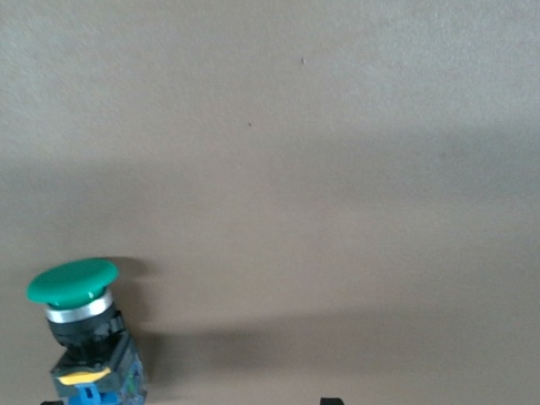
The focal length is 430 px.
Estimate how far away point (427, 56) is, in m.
0.175
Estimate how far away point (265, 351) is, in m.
0.217
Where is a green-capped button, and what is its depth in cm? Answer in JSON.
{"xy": [71, 285], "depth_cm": 18.0}
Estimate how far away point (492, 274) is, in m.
0.203
